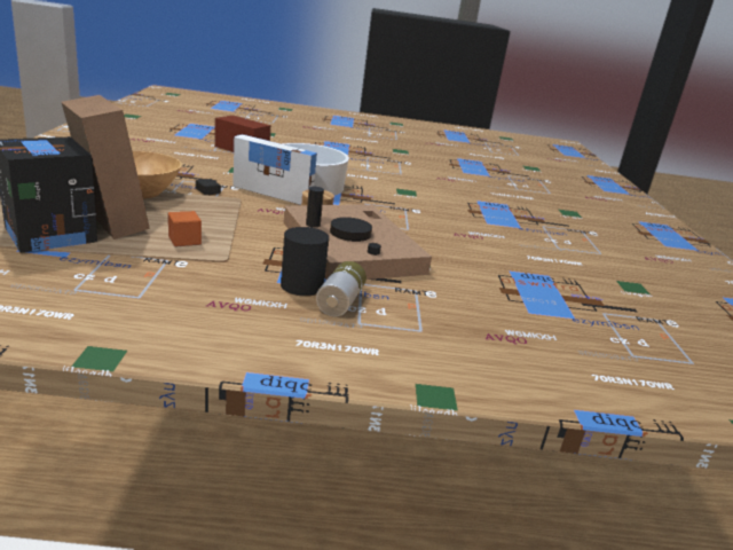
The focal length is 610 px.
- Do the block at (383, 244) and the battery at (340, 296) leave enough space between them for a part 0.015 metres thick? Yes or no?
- No.
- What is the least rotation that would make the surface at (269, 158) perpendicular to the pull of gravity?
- ~90 degrees.
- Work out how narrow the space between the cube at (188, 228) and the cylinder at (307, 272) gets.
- ~0.114 metres.
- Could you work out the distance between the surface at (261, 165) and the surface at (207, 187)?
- ~0.080 metres.
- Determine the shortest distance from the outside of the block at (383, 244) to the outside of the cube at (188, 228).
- ~0.113 metres.
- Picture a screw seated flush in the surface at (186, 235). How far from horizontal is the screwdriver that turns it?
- ~0 degrees.
